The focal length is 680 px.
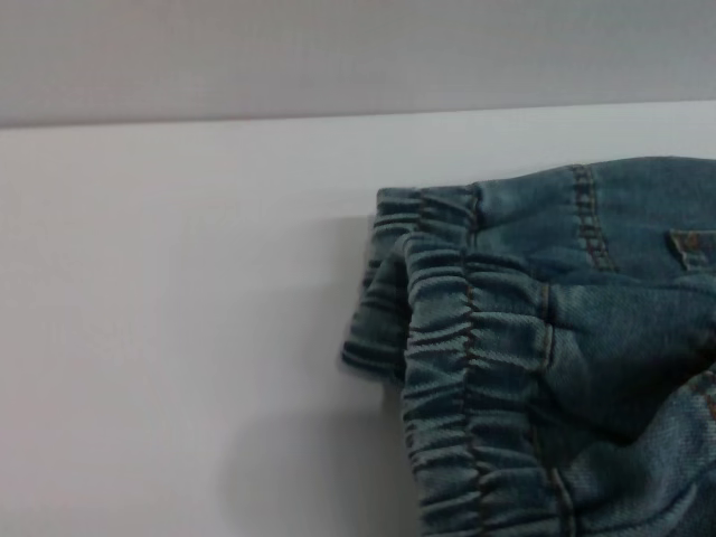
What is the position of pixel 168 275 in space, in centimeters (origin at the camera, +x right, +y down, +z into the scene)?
(-6.9, 0.2, 25.8)

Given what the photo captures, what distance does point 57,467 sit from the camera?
0.211 meters

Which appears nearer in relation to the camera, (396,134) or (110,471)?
(110,471)

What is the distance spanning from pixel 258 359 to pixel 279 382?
0.037ft

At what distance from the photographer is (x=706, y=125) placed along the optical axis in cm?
33.1

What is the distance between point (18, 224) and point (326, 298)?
0.127m

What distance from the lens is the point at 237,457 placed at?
216 mm

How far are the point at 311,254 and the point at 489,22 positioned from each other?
13.0 cm

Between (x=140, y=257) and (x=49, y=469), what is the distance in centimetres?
8.5

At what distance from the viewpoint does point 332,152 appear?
30.9cm

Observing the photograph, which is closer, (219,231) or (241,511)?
(241,511)

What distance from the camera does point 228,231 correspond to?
27.4cm

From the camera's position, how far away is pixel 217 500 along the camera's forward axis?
20.7 cm

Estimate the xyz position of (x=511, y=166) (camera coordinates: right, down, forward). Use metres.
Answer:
(0.072, -0.047, 0.307)

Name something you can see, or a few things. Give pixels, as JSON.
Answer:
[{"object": "rippled waistband", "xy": [470, 369]}]

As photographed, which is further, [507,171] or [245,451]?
[507,171]

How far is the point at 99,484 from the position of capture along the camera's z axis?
0.208 m

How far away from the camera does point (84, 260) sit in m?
0.262
